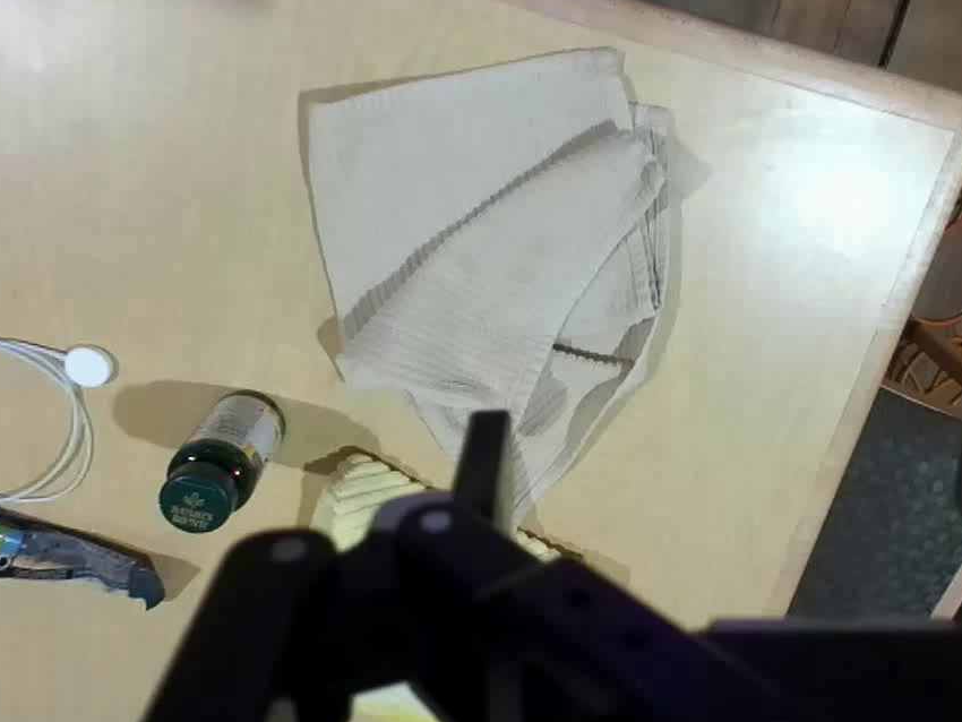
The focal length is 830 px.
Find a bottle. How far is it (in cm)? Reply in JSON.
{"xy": [215, 467], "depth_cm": 47.9}
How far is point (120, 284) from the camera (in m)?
0.53
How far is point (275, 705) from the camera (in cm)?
8.3
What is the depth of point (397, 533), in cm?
11.3
